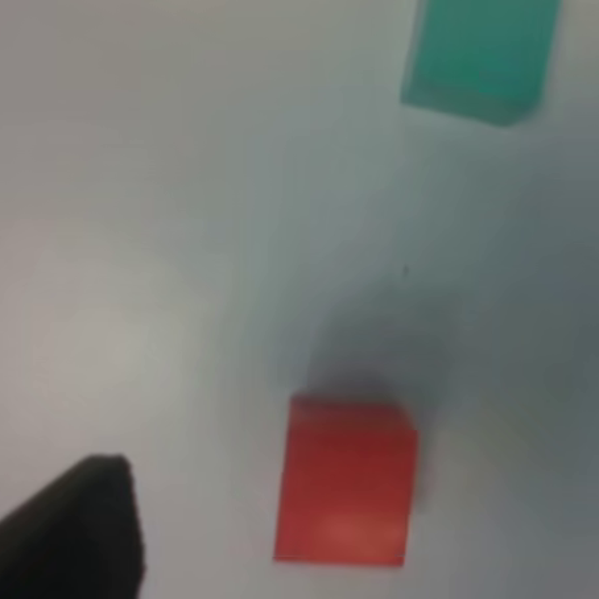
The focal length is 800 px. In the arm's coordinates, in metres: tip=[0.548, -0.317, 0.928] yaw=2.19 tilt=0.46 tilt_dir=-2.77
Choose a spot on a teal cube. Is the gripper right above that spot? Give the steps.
Teal cube: pixel (484, 42)
Going straight down, the gripper lands at: (331, 388)
Offset right in the picture: about 0.042 m
Offset up in the picture: about 0.109 m
Picture right, in the arm's axes = (cos(yaw), sin(yaw)) = (cos(2.19), sin(2.19)) = (-0.580, 0.814)
Picture up, in the arm's axes = (-sin(yaw), cos(yaw)) = (-0.814, -0.580)
Move = offset right * picture right + offset up * picture up = 0.042 * (-0.580, 0.814) + 0.109 * (-0.814, -0.580) = (-0.113, -0.029) m
New position = tip + move = (0.548, -0.317) + (-0.113, -0.029) = (0.435, -0.346) m
Length of the move = sqrt((-0.113)^2 + (-0.029)^2) = 0.117 m
Lined up (within 0.02 m)? 0.117 >= 0.02, so no
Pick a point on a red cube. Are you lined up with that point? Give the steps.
Red cube: pixel (346, 479)
Going straight down, the gripper lands at: (331, 388)
Offset right in the picture: about 0.002 m
Offset up in the picture: about -0.023 m
Picture right, in the arm's axes = (cos(yaw), sin(yaw)) = (cos(2.19), sin(2.19)) = (-0.580, 0.814)
Picture up, in the arm's axes = (-sin(yaw), cos(yaw)) = (-0.814, -0.580)
Move = offset right * picture right + offset up * picture up = 0.002 * (-0.580, 0.814) + (-0.023) * (-0.814, -0.580) = (0.018, 0.015) m
New position = tip + move = (0.548, -0.317) + (0.018, 0.015) = (0.566, -0.302) m
Length of the move = sqrt(0.018^2 + 0.015^2) = 0.023 m
Lined up (within 0.02 m)? 0.023 >= 0.02, so no
